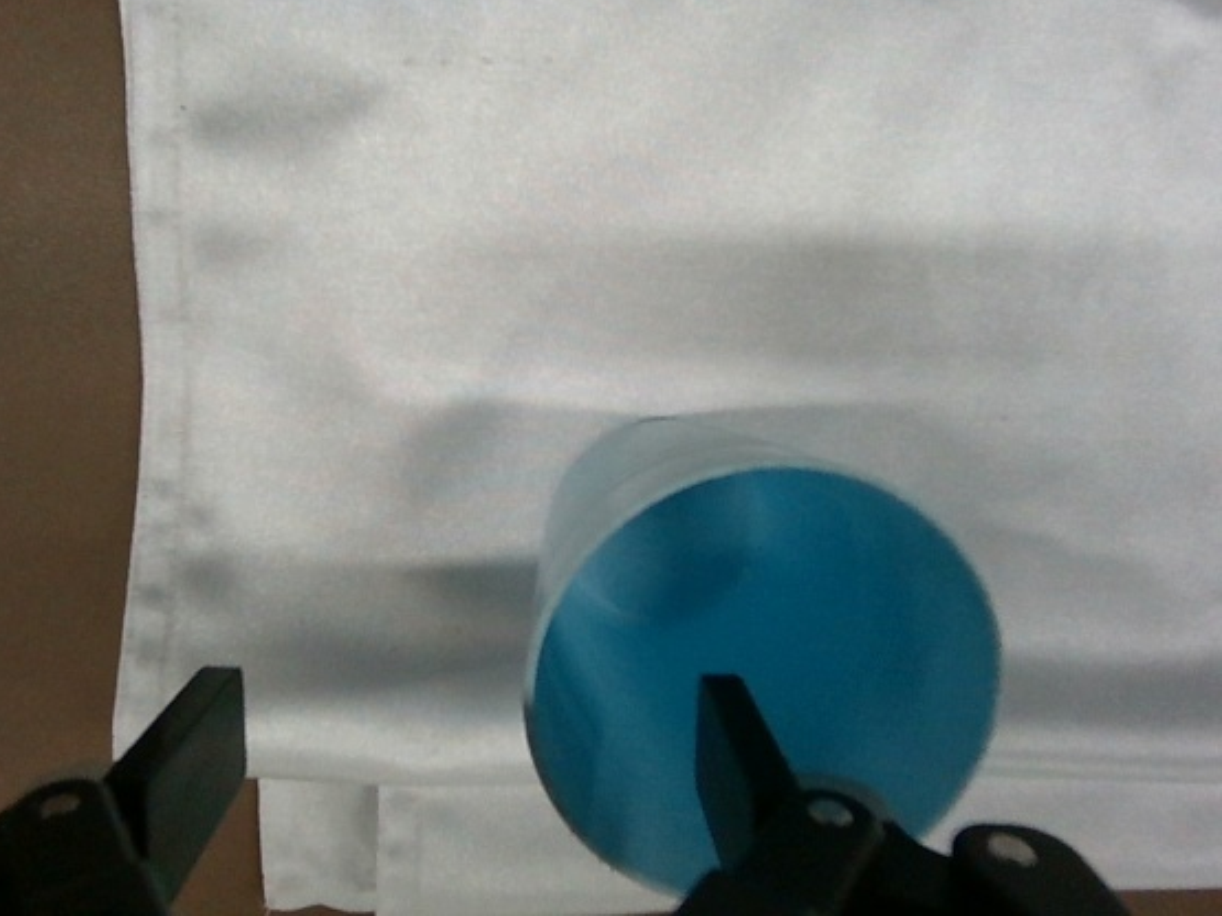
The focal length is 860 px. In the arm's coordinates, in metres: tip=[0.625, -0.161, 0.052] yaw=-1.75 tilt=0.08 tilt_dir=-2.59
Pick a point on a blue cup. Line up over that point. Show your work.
Blue cup: pixel (705, 551)
Spot straight below the gripper: (472, 621)
Error right in the image: about 0.059 m
Error up in the image: about 0.015 m
Image right, in the arm's axes = (cos(yaw), sin(yaw)) = (cos(-1.75), sin(-1.75)) = (-0.178, -0.984)
Image up, in the arm's axes = (-sin(yaw), cos(yaw)) = (0.984, -0.178)
Move = error right * image right + error up * image up = 0.059 * (-0.178, -0.984) + 0.015 * (0.984, -0.178) = (0.004, -0.061) m
Target = tip + move = (0.625, -0.161) + (0.004, -0.061) = (0.629, -0.222) m
Length of the move = sqrt(0.004^2 + (-0.061)^2) = 0.061 m
Lined up before moving (within 0.02 m)? 0.061 >= 0.02, so no
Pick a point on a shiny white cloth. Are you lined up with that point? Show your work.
Shiny white cloth: pixel (525, 157)
Spot straight below the gripper: (472, 621)
Error right in the image: about 0.015 m
Error up in the image: about 0.112 m
Image right, in the arm's axes = (cos(yaw), sin(yaw)) = (cos(-1.75), sin(-1.75)) = (-0.178, -0.984)
Image up, in the arm's axes = (-sin(yaw), cos(yaw)) = (0.984, -0.178)
Move = error right * image right + error up * image up = 0.015 * (-0.178, -0.984) + 0.112 * (0.984, -0.178) = (0.108, -0.035) m
Target = tip + move = (0.625, -0.161) + (0.108, -0.035) = (0.733, -0.196) m
Length of the move = sqrt(0.108^2 + (-0.035)^2) = 0.114 m
Lined up (within 0.02 m)? 0.114 >= 0.02, so no
